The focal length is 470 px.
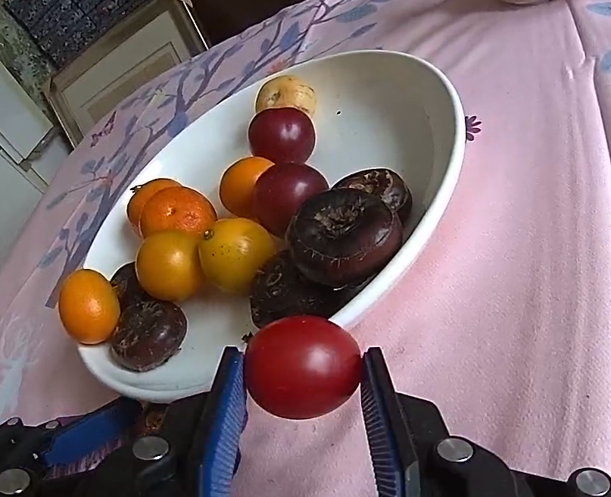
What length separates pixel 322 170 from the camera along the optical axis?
0.273m

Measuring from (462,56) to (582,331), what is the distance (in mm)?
219

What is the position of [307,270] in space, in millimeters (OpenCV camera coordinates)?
(1, 8, 171)

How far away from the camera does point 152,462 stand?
2.91 inches

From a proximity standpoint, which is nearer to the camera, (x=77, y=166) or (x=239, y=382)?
(x=239, y=382)

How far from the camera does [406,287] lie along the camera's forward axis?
198 mm

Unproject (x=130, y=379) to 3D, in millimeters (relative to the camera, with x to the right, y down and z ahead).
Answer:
(-84, 64, 209)

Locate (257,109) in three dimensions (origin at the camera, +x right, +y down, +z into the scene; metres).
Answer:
(-0.034, -0.097, 0.316)

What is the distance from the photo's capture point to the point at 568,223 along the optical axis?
0.558ft

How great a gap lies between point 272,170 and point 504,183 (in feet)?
0.369

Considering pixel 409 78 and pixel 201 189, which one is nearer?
pixel 409 78

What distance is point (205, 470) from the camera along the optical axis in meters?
0.076

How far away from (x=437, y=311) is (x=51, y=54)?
1.727 meters

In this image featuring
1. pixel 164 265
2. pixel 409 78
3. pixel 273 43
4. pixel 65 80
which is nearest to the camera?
pixel 164 265

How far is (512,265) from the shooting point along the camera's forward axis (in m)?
0.175

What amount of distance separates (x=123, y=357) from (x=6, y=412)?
0.648 ft

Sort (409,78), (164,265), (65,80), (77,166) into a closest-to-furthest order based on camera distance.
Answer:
1. (164,265)
2. (409,78)
3. (77,166)
4. (65,80)

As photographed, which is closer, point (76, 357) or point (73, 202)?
point (76, 357)

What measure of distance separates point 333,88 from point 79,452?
0.276 m

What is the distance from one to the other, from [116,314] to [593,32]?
33.0 centimetres

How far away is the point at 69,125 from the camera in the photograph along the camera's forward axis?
4.599 feet

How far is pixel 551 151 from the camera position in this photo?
19.8 centimetres

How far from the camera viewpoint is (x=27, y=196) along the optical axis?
1349 millimetres
